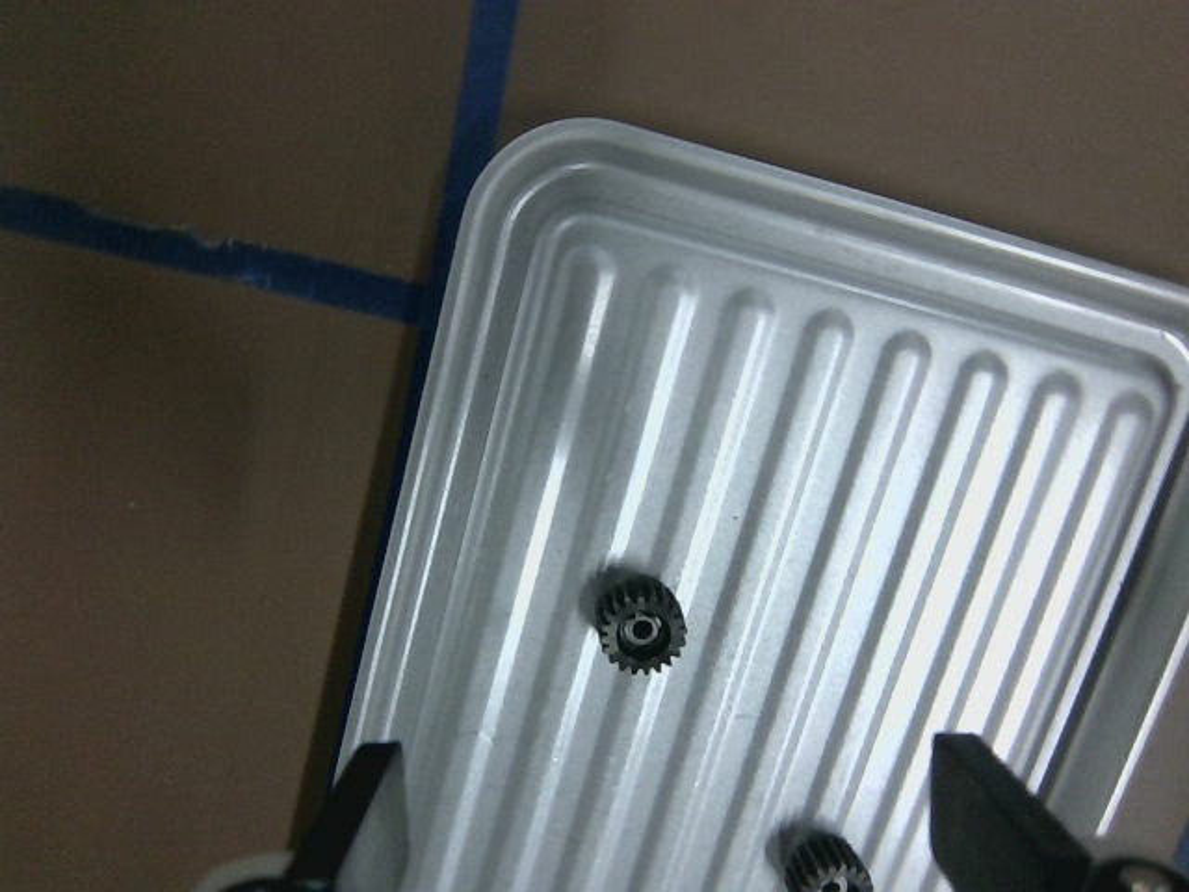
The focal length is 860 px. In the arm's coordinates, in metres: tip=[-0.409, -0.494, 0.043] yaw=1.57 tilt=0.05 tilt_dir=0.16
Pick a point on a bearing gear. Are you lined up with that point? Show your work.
Bearing gear: at (641, 621)
Where the gripper would land: (645, 651)
Offset right in the image ~ 0.000 m
Offset up in the image ~ 0.007 m
Image right, in the arm's axes = (cos(yaw), sin(yaw)) = (cos(1.57), sin(1.57)) = (0.001, 1.000)
Image up, in the arm's axes = (-sin(yaw), cos(yaw)) = (-1.000, 0.001)
Move = offset right * image right + offset up * image up = 0.000 * (0.001, 1.000) + 0.007 * (-1.000, 0.001) = (-0.007, 0.000) m
New position = tip + move = (-0.409, -0.494) + (-0.007, 0.000) = (-0.416, -0.494) m
Length of the move = sqrt((-0.007)**2 + 0.000**2) = 0.007 m
Lined up (within 0.02 m)? 0.007 < 0.02, so yes
